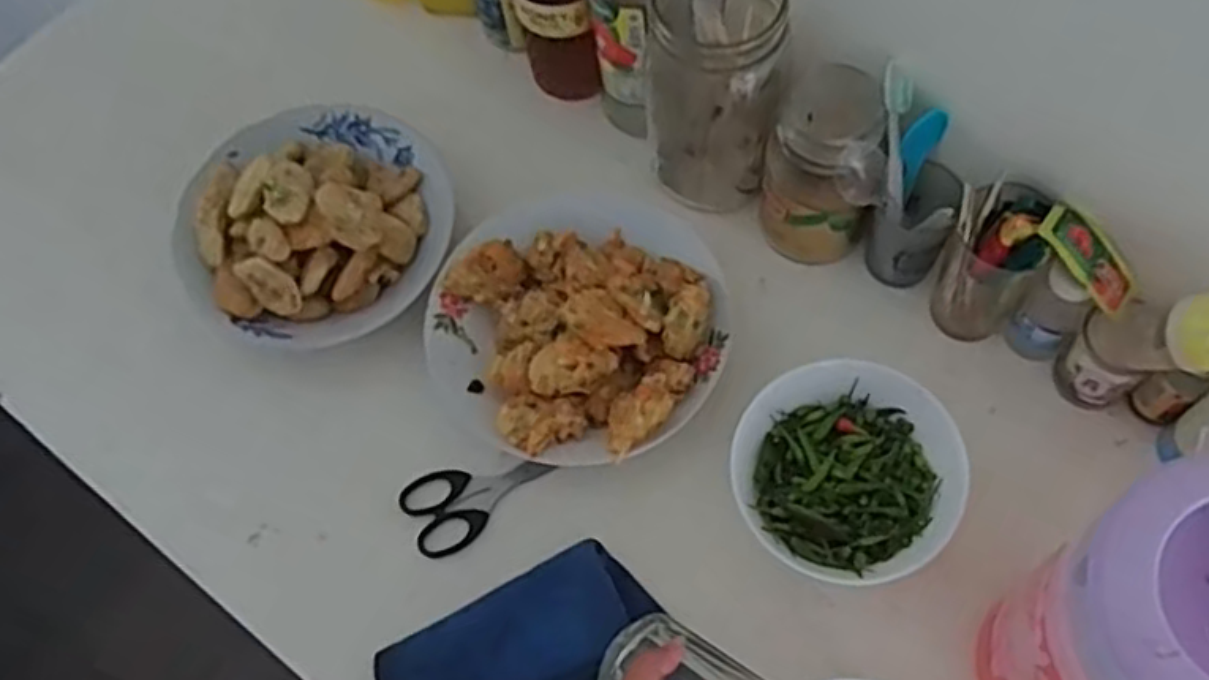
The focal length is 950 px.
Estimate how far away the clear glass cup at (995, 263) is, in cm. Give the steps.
Endpoints: (1020, 181), (962, 341)
Real span ≈ 11.2 cm
Span in the image = sqrt((1020 - 962)^2 + (341 - 181)^2) = 170 px
Distance = focal length * real span / span in the image = 950 * 11.2 / 170 = 62.6 cm
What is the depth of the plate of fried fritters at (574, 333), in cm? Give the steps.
Endpoints: (424, 334), (728, 334)
Real span ≈ 20.6 cm
Span in the image = 728 - 424 = 304 px
Distance = focal length * real span / span in the image = 950 * 20.6 / 304 = 64.4 cm
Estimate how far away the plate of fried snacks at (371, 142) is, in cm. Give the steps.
Endpoints: (172, 227), (454, 227)
Real span ≈ 20.0 cm
Span in the image = 454 - 172 = 282 px
Distance = focal length * real span / span in the image = 950 * 20.0 / 282 = 67.4 cm
